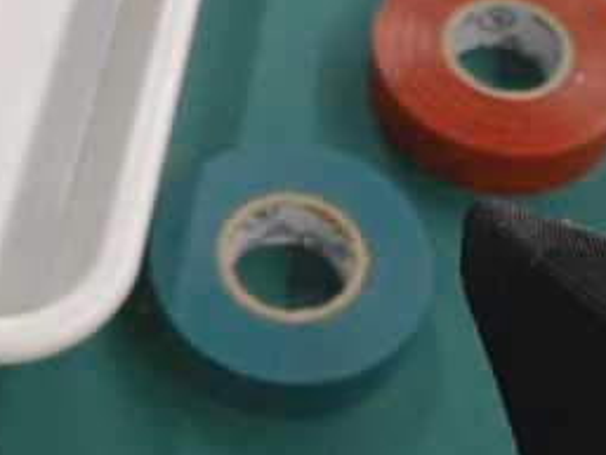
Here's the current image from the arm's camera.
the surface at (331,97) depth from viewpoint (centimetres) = 42.1
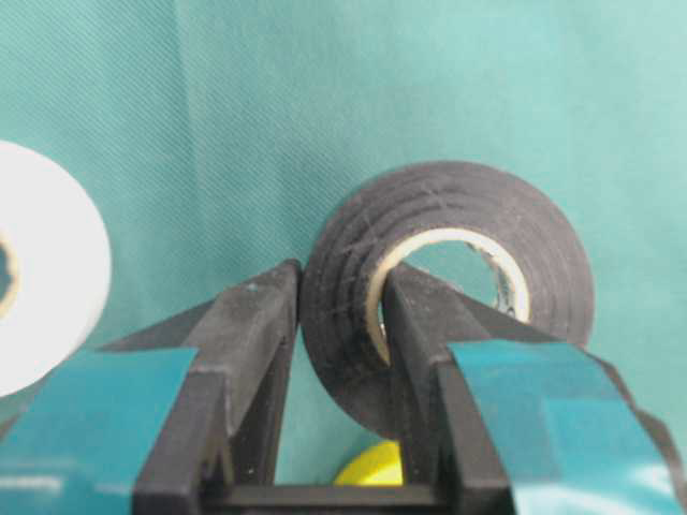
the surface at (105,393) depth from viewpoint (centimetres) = 8.6
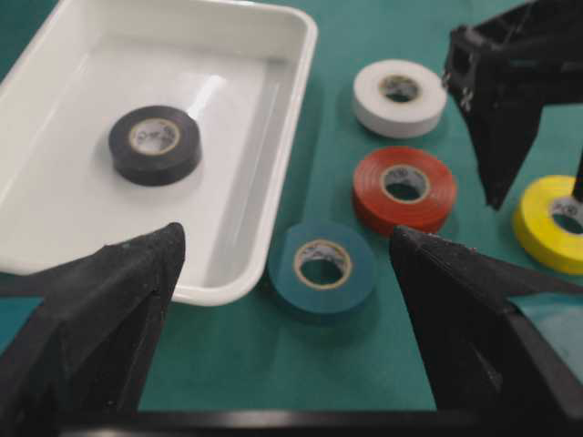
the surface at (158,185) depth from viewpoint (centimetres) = 42.1
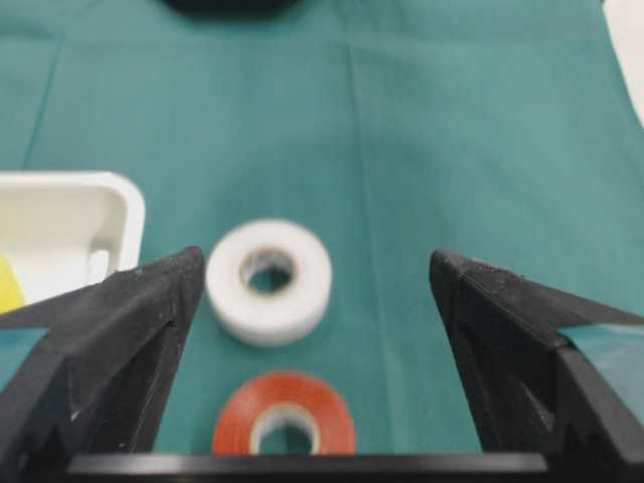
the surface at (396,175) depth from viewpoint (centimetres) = 46.3
